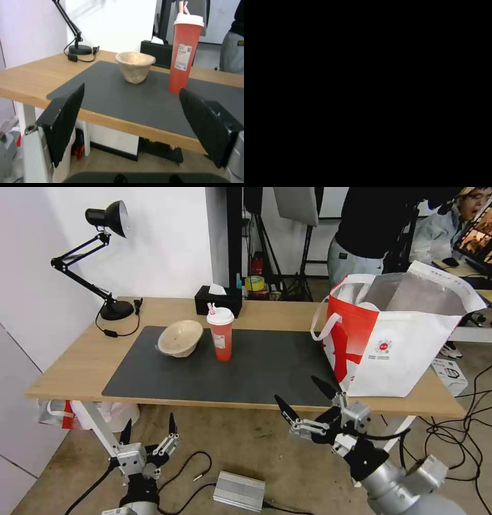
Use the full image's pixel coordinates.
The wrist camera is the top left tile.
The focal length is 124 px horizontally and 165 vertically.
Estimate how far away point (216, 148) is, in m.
0.081
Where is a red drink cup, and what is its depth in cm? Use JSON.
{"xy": [185, 53], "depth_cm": 38.1}
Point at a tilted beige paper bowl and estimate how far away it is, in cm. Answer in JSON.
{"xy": [135, 66], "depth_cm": 39.8}
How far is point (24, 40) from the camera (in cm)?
84.6
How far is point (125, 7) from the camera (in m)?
0.858
